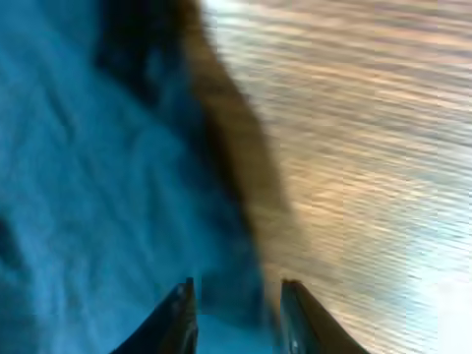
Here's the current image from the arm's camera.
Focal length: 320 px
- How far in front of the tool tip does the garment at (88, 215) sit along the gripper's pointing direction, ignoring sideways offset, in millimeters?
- 47 millimeters
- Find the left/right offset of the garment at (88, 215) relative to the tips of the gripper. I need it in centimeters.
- Left: 6.9 centimeters
